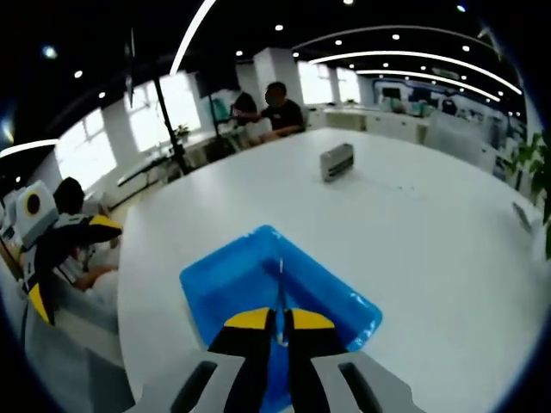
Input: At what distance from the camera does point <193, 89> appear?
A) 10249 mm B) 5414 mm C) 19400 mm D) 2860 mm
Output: D
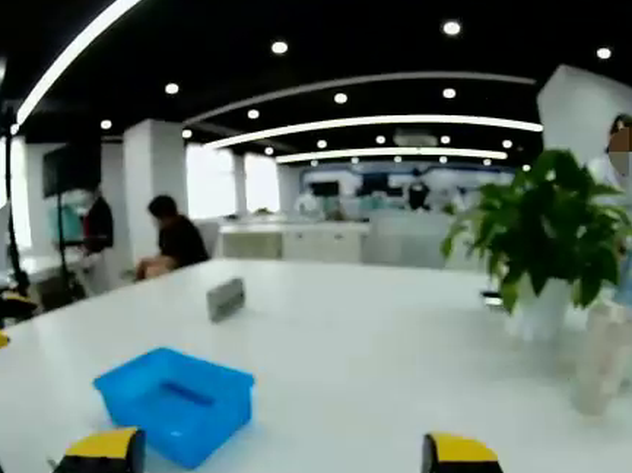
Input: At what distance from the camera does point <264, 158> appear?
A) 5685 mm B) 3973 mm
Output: A
